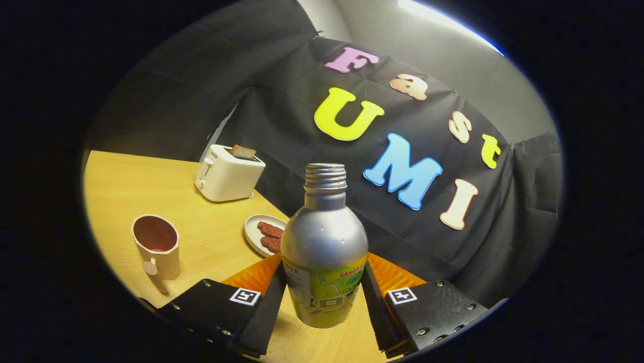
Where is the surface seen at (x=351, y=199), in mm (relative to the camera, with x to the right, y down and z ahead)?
(104, 53, 671)

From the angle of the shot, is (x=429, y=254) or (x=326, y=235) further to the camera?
(x=429, y=254)

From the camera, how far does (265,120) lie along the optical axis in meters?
0.730

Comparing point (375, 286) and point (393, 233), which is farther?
point (393, 233)

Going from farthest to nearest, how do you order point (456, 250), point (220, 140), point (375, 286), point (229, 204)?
1. point (220, 140)
2. point (456, 250)
3. point (229, 204)
4. point (375, 286)

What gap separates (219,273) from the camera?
0.703ft

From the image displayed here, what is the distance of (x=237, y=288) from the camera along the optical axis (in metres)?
0.067

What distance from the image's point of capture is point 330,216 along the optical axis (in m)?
0.097

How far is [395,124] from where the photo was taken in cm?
65.1

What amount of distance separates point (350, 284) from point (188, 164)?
806 mm

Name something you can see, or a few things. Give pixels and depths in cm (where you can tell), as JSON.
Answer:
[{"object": "smooth silver metal bottle", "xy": [324, 247], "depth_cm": 8.8}, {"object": "cream cup", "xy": [156, 245]}, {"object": "wooden table", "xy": [121, 186]}]

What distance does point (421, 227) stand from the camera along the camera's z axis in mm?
621

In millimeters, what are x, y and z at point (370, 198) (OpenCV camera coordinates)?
(181, 51, 661)

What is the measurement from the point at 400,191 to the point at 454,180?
0.299 m

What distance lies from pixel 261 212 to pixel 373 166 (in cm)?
48.2

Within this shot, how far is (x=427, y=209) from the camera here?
2.038 ft

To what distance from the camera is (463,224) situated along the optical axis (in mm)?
578

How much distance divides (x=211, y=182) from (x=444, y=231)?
0.932 m
